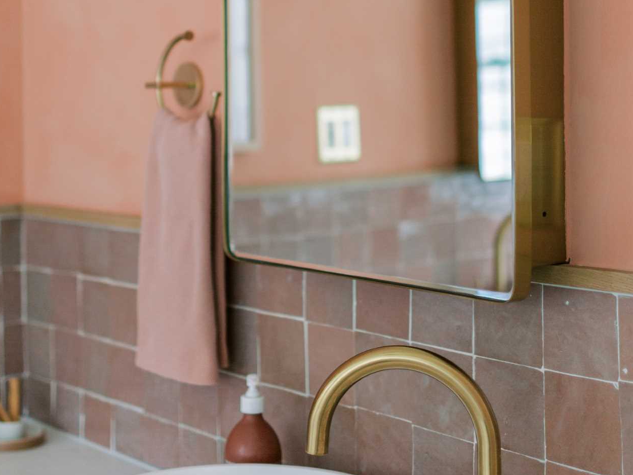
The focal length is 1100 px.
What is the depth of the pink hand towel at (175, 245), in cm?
154.7
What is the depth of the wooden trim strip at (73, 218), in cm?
188.8
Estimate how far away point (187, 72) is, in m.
1.649
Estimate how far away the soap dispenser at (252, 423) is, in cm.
136.4
